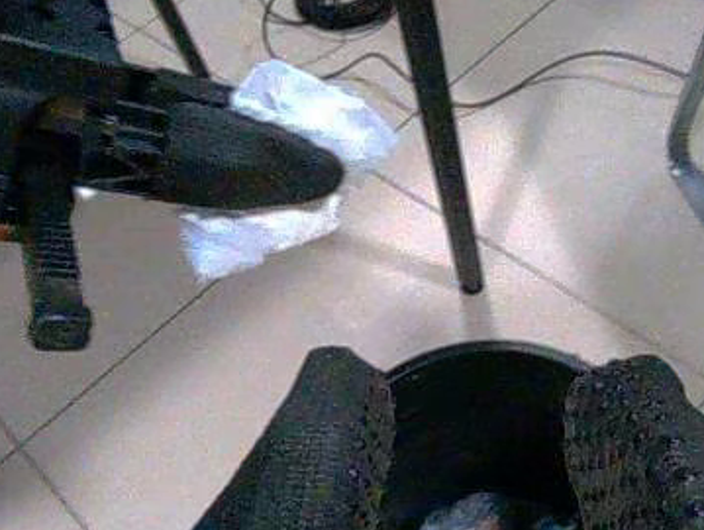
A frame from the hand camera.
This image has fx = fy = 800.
> What's the z-distance of the white trash seen at x=291, y=114 from the camera? If it isn't there, say 'NOT_FOUND'.
Estimated at 23.7 cm.
> What's the camera's distance to pixel x=204, y=203?
Somewhere near 23.5 cm.
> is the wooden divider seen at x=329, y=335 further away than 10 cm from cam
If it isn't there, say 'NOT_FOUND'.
NOT_FOUND
